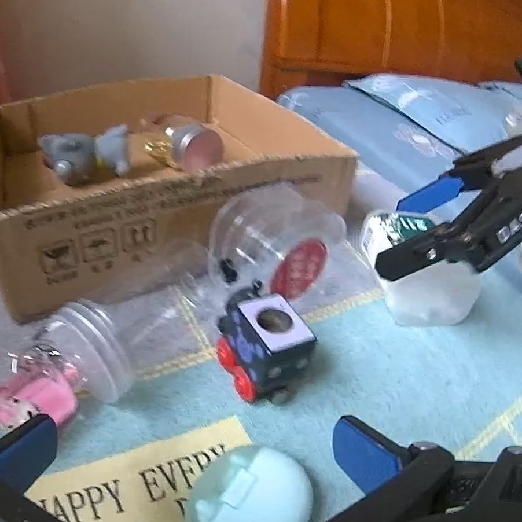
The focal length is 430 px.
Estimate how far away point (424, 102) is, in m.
0.83
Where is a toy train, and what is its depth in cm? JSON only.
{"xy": [267, 345], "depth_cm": 18.4}
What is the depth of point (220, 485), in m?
0.17
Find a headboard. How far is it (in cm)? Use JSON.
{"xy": [392, 15], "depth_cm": 91.9}
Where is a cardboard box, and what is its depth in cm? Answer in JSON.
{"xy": [143, 183], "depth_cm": 21.9}
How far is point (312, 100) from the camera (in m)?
0.91
